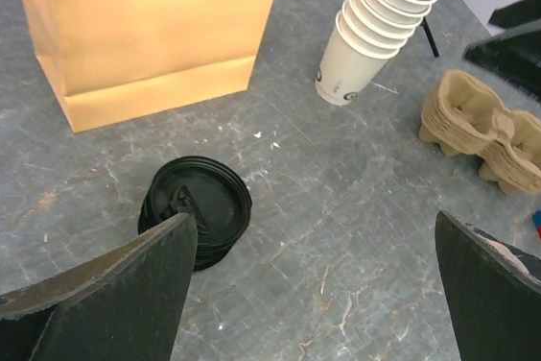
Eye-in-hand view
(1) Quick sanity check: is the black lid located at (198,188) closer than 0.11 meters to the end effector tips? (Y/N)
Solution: N
